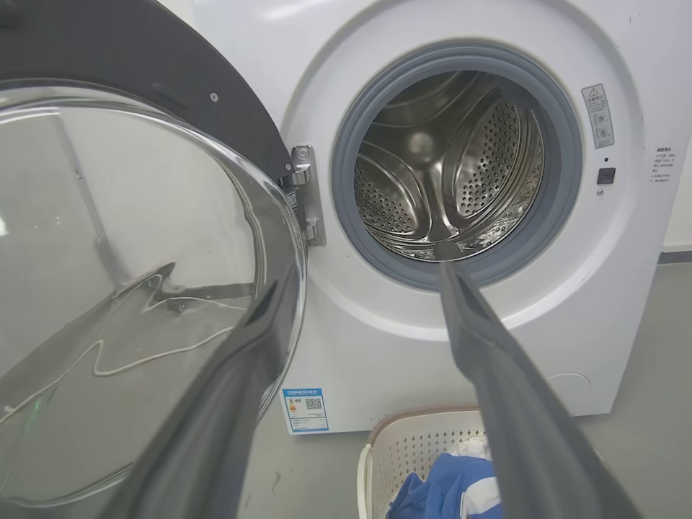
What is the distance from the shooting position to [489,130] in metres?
0.79

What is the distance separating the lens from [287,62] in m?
0.41

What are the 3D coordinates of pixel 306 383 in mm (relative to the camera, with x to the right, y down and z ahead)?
(-66, 211, 614)

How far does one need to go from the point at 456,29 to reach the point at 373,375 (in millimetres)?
513

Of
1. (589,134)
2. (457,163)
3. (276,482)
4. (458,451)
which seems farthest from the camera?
(457,163)

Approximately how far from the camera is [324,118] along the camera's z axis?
44.6 cm

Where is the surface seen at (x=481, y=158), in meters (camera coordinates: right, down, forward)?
(0.326, -0.244, 0.815)

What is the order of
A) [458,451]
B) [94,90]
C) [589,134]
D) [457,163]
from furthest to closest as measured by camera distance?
1. [457,163]
2. [458,451]
3. [589,134]
4. [94,90]

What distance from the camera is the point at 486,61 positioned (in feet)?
1.29

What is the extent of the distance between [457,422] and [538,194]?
1.218ft

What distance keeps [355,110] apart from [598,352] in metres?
0.55

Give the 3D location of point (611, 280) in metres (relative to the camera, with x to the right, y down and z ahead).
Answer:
(0.396, 0.033, 0.485)

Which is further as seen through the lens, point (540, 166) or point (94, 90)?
point (540, 166)

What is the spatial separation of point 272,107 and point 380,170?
43.2 centimetres

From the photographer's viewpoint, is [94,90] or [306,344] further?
[306,344]

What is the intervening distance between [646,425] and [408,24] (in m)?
0.80

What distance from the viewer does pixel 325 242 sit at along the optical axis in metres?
0.52

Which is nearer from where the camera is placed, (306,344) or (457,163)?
(306,344)

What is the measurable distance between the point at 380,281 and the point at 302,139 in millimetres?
231

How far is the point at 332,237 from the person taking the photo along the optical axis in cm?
51.4

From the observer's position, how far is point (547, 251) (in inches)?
19.46

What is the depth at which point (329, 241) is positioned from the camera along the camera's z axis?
20.33 inches

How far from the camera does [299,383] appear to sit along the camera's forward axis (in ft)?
2.02
